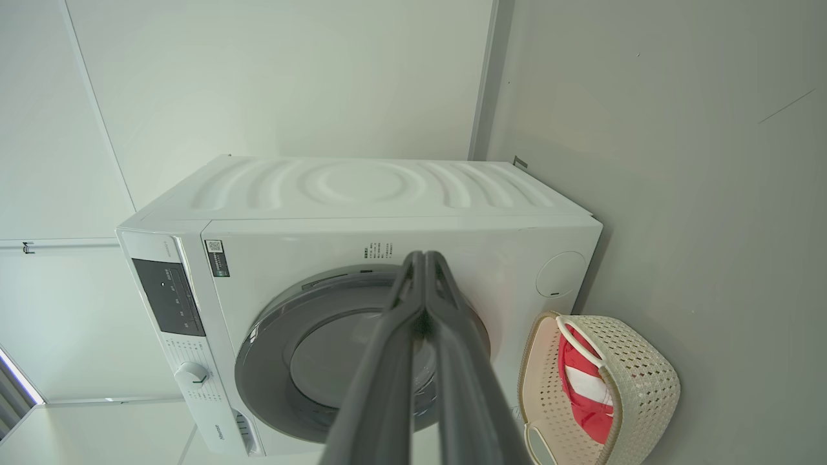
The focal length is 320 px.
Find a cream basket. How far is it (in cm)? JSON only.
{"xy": [638, 375], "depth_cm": 44.9}
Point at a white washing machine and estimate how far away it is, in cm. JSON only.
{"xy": [268, 247], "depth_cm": 47.2}
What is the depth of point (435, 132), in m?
1.02
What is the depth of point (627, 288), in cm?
55.7
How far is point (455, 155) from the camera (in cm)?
106.6
